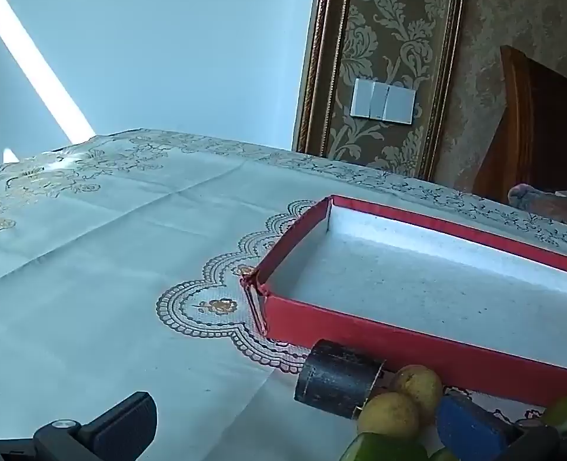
The point at column 409, row 139 is farther from the camera than the point at column 109, row 351 by 73.4cm.
In the depth comparison of the point at column 311, row 152 and the point at column 184, row 205, the closer one is the point at column 184, row 205.
The distance between the lens and the point at column 521, row 246 is 31.9cm.
The point at column 184, row 205 and the point at column 399, row 308 are 20.8cm apart.
Relative to the camera, the point at column 309, row 378 sits at a depth of 16.6cm.
